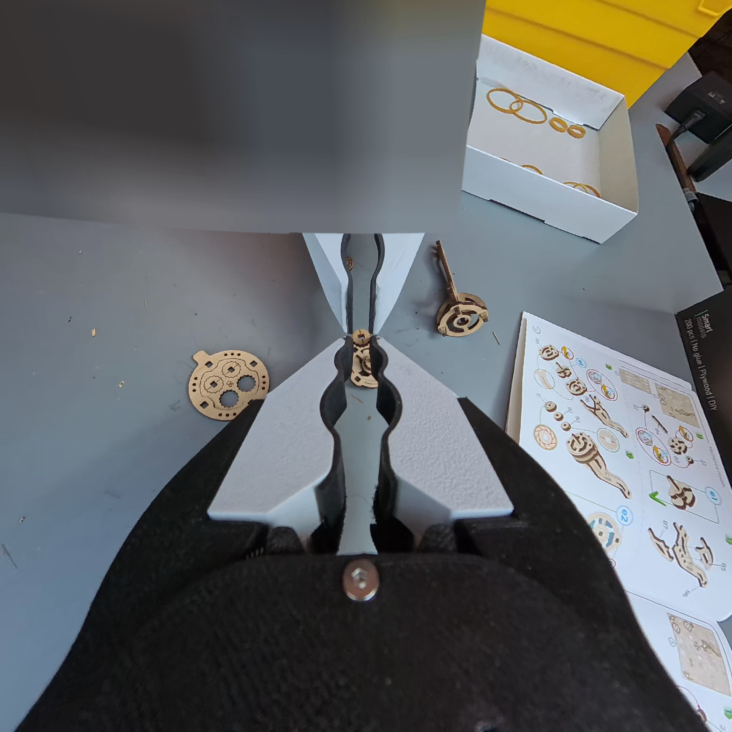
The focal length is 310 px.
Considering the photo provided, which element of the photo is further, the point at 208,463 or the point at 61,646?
the point at 61,646

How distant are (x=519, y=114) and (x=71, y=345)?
0.445m

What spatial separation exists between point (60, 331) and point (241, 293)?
9.4 centimetres

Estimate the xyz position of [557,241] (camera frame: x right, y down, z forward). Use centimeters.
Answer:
(16.7, -10.9, 26.9)

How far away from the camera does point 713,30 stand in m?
2.470

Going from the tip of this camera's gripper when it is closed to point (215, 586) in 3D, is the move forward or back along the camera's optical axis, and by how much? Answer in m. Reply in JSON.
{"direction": "back", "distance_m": 0.104}

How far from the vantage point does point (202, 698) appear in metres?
0.039

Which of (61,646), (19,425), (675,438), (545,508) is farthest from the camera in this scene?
(675,438)

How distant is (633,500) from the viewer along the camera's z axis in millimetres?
173

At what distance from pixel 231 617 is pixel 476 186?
31.1 centimetres

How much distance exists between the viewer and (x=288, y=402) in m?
0.094

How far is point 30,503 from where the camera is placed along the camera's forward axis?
136mm

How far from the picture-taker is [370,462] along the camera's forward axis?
171 mm

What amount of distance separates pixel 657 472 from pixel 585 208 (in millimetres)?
206

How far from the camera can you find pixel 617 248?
28.0cm

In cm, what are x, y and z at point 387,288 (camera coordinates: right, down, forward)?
(1.0, -3.6, 14.3)

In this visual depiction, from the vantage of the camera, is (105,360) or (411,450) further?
(105,360)

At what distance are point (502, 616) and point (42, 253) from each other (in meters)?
0.267

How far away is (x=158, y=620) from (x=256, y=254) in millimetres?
201

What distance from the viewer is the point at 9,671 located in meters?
0.117

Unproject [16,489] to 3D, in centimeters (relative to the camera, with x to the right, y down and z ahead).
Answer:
(-15.6, 5.5, 13.7)

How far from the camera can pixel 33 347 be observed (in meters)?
0.160

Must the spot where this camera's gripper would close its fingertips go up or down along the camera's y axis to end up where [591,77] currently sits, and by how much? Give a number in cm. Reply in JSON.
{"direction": "up", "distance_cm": 30.0}

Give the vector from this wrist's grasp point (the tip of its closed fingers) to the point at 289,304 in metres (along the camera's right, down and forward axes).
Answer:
(-0.048, -0.027, 0.044)

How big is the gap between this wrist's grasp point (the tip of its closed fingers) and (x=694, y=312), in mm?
283

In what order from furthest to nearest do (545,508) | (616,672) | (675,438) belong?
(675,438), (545,508), (616,672)
